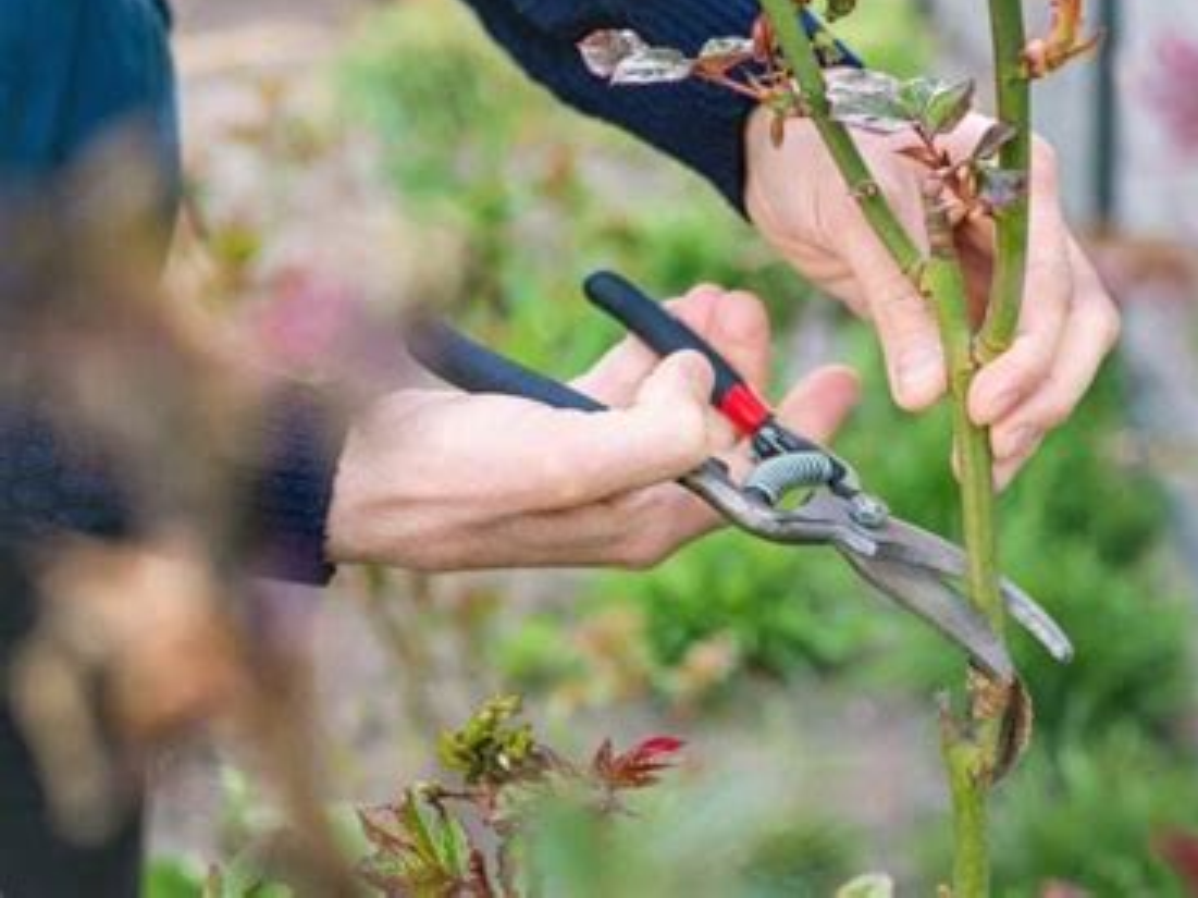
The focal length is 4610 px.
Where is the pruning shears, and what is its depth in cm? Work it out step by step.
Pixel: (775, 481)
Edges: (422, 324), (1069, 657)
Size in the image = √((1069 − 422)² + (657 − 324)²) = 728 px
Physical size ≈ 20.4 cm
Distance from the camera = focal length × physical size / size in the image = 4610 × 20.4 / 728 = 129.2 cm
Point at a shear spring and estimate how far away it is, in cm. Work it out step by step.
Pixel: (791, 475)
Edges: (745, 484), (840, 465)
Size in the image = √((840 − 745)² + (484 − 465)²) = 97 px
Physical size ≈ 2.7 cm
Distance from the camera = focal length × physical size / size in the image = 4610 × 2.7 / 97 = 128.3 cm
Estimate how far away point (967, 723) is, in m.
1.183
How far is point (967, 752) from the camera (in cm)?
117.0
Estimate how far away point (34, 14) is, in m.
1.593
